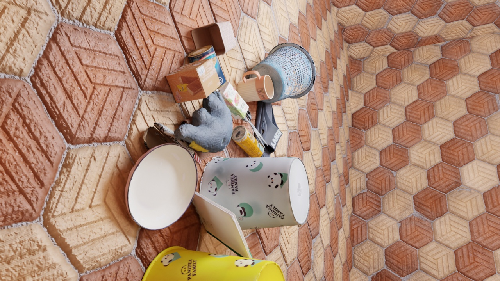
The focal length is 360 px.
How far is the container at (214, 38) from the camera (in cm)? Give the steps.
Edges: (195, 46), (234, 35)
Physical size across the view ≈ 12.1 cm
Size in the image = √((234 - 195)² + (46 - 35)²) = 41 px
Distance = focal length × physical size / size in the image = 360 × 12.1 / 41 = 106.2 cm
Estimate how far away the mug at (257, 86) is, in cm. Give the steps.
Edges: (237, 86), (273, 86)
Physical size across the view ≈ 12.8 cm
Size in the image = 273 - 237 = 36 px
Distance = focal length × physical size / size in the image = 360 × 12.8 / 36 = 128.0 cm
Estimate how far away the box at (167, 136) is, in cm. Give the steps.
Edges: (143, 142), (200, 157)
Physical size across the view ≈ 13.6 cm
Size in the image = √((200 - 143)² + (157 - 142)²) = 59 px
Distance = focal length × physical size / size in the image = 360 × 13.6 / 59 = 83.0 cm
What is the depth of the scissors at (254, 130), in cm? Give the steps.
Edges: (246, 113), (264, 148)
Physical size across the view ≈ 13.7 cm
Size in the image = √((264 - 246)² + (148 - 113)²) = 39 px
Distance = focal length × physical size / size in the image = 360 × 13.7 / 39 = 126.5 cm
